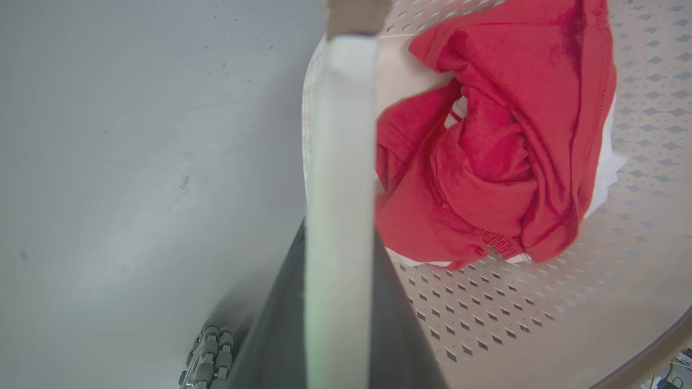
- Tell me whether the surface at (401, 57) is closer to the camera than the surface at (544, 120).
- No.
